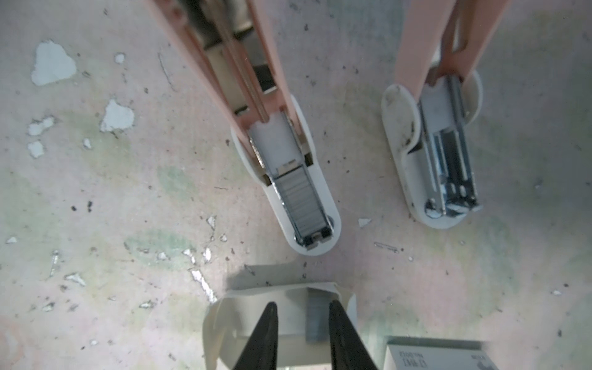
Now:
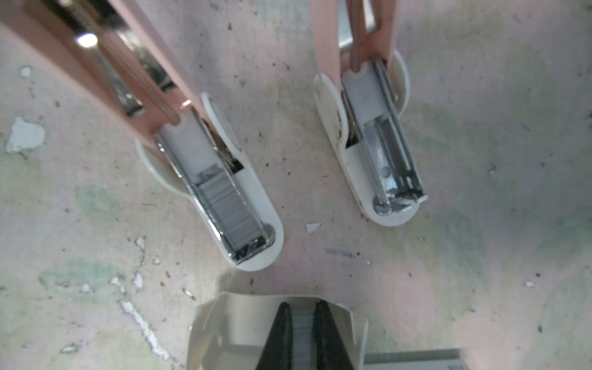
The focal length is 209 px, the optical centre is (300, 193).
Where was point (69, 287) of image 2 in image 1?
[149, 253]
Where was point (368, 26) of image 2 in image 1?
[454, 46]
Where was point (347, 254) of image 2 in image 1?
[392, 249]
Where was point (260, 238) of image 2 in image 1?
[326, 228]
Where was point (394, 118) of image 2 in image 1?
[461, 132]
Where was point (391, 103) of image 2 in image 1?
[460, 117]
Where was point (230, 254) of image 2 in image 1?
[297, 240]
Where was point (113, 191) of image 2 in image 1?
[190, 173]
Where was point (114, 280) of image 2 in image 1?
[186, 251]
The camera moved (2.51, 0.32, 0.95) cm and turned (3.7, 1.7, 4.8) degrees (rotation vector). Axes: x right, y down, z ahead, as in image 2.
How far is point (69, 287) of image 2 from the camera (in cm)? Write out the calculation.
Same point in image 1: (149, 253)
Lens distortion: small, but non-square pixels can throw off triangulation
Depth by eye ~ 9.2 cm
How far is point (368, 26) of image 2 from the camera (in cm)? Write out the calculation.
Same point in image 1: (454, 46)
Lens distortion: small, but non-square pixels can throw off triangulation
Depth by eye ~ 6.7 cm
